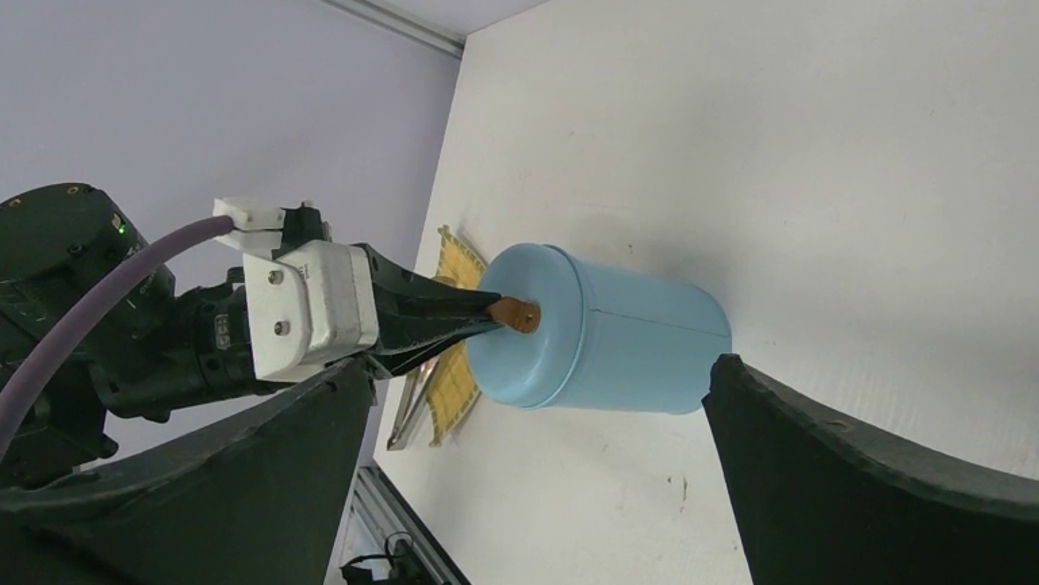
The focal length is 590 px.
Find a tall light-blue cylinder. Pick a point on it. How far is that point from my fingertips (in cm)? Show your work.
Where the fingertips would meet: pixel (537, 372), depth ≈ 14.9 cm
Tall light-blue cylinder: pixel (627, 344), depth ≈ 36.6 cm
Ahead = object depth − fingertip depth = 36.6 − 14.9 = 21.7 cm
Right of the fingertips ≈ 5.4 cm
Down from the fingertips ≈ 0.9 cm
Distance = √(ahead² + right² + down²) = √(21.7² + 5.4² + 0.9²) = 22.4 cm
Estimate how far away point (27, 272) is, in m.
0.225
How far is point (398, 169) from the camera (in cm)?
93.1
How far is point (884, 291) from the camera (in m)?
0.353
